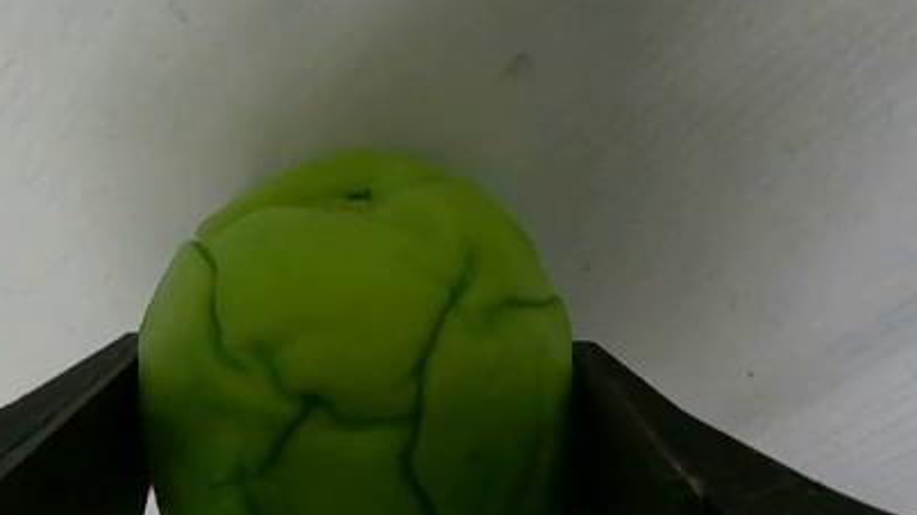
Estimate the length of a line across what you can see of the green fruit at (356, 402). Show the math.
Real size ≈ 5.7 cm
Edges: (144, 402), (566, 402)
Apparent size = 566 - 144 = 422 px
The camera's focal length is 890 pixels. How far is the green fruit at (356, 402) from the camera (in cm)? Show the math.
Depth = focal length × real size / apparent size = 890 × 5.7 / 422 = 12.0 cm
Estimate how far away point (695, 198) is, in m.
0.160
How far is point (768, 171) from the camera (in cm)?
15.6
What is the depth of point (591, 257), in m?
0.169
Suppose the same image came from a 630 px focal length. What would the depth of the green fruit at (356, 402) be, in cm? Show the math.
Depth = focal length × real size / apparent size = 630 × 5.7 / 422 = 8.5 cm
